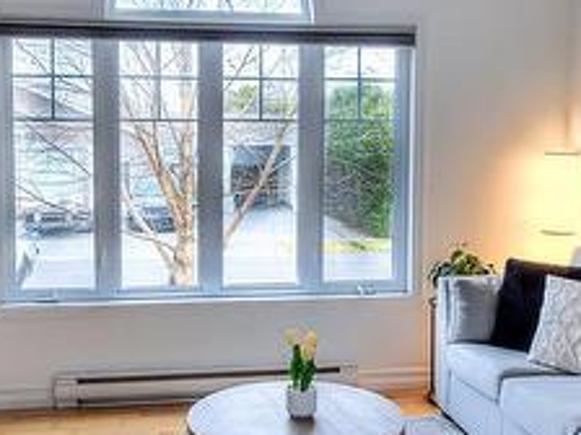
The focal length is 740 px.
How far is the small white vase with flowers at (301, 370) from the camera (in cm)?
268.9
